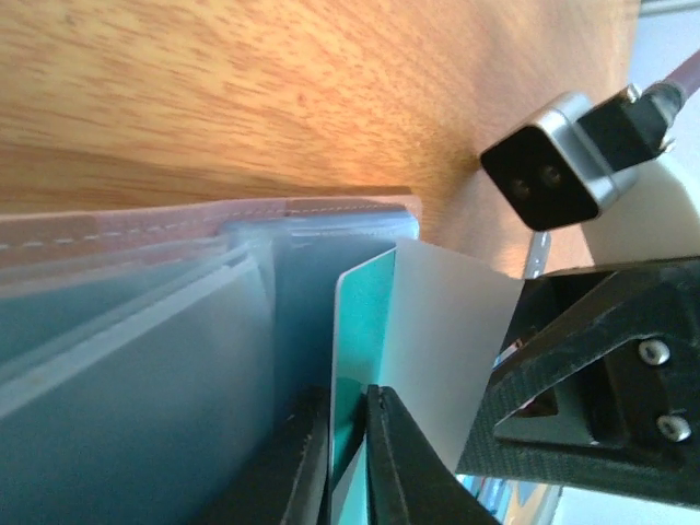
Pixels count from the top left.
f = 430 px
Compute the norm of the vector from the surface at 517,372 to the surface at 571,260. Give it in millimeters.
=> 352 mm
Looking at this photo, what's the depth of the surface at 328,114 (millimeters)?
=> 98 mm
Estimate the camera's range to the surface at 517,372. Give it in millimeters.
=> 118 mm
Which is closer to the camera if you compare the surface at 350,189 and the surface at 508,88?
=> The surface at 350,189
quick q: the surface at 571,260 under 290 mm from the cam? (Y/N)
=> N
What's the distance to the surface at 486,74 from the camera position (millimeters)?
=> 171 mm
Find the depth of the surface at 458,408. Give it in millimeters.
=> 112 mm
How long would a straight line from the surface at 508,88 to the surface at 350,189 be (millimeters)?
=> 128 mm
